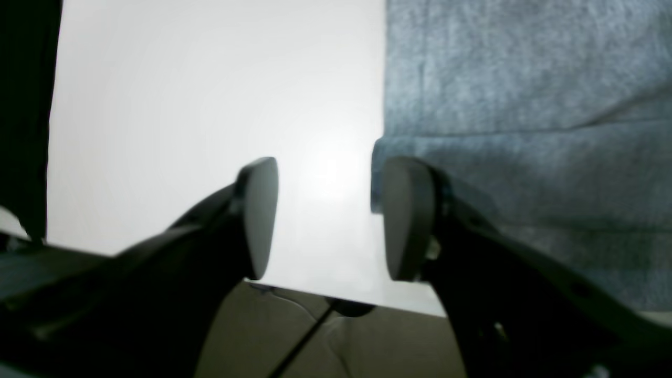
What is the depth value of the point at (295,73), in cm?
20.3
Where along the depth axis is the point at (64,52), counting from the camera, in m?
0.278
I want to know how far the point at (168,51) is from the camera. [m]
0.234
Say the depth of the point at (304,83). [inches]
7.9
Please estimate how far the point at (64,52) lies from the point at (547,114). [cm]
42.0
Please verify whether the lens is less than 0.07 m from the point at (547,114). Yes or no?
no
